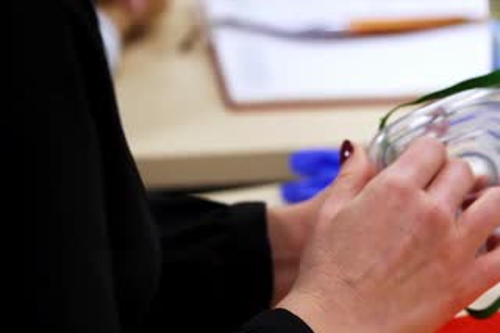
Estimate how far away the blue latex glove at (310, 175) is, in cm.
161.3
